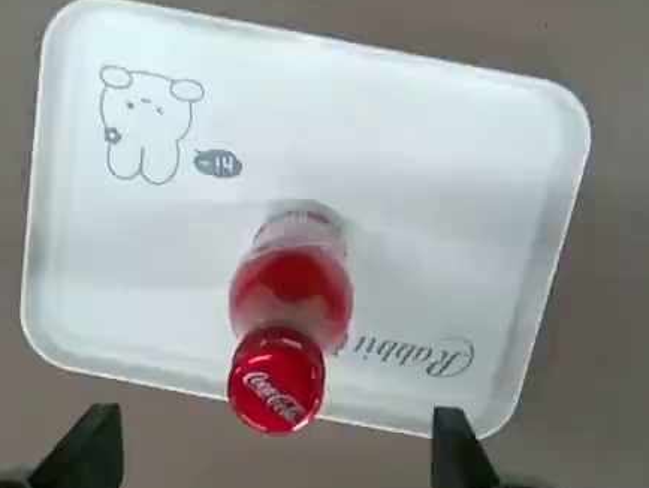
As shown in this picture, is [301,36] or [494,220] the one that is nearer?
[301,36]

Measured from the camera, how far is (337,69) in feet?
1.050

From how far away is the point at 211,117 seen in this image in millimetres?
327

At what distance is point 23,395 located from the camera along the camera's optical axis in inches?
14.51

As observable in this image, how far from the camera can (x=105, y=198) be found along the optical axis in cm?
33.7

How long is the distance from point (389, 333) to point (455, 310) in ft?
0.136

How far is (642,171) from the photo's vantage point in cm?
33.4

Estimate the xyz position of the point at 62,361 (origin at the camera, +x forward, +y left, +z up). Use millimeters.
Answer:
(359, 164, -73)

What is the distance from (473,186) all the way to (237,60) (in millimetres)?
151

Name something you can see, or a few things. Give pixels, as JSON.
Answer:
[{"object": "Coca-Cola bottle", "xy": [286, 313]}]

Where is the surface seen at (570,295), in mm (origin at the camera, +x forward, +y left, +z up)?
(351, -147, -31)

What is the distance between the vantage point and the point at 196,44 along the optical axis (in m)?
0.317

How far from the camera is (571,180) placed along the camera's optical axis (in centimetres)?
33.1

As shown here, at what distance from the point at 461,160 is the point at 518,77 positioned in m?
0.055

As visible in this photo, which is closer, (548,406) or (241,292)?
(241,292)

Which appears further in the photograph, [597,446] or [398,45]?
[597,446]

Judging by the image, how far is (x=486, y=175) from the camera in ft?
1.088

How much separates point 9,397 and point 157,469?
0.106m
